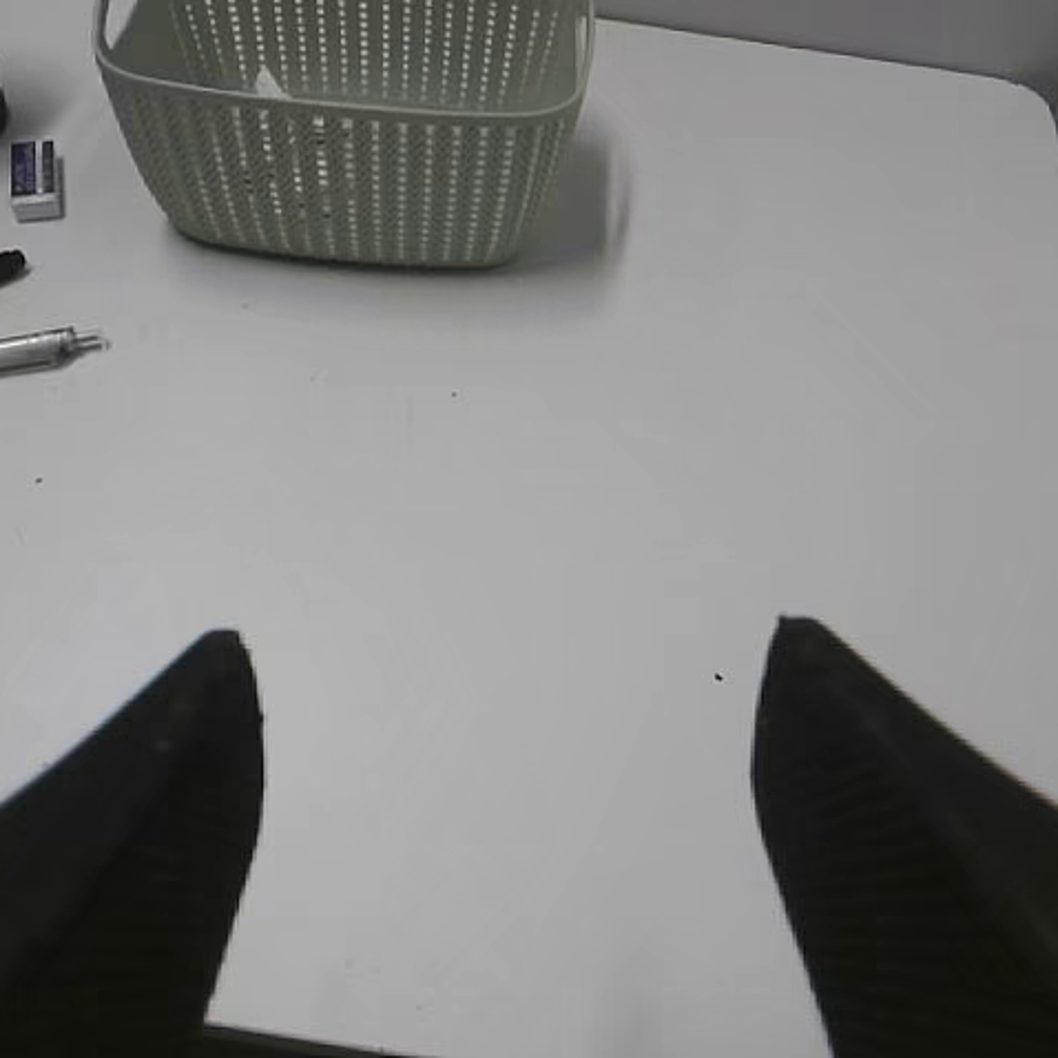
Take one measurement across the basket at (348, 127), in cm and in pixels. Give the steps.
Physical size ≈ 18.2 cm
Edge pixels: (122, 132), (572, 132)
Apparent size = 572 - 122 = 450 px
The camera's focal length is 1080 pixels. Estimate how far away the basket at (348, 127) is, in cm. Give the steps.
Distance = focal length * physical size / apparent size = 1080 * 18.2 / 450 = 43.7 cm
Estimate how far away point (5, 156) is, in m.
0.53
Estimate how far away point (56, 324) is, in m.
0.46
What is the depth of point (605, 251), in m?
0.52
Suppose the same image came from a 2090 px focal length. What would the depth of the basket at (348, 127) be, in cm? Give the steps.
Distance = focal length * physical size / apparent size = 2090 * 18.2 / 450 = 84.5 cm
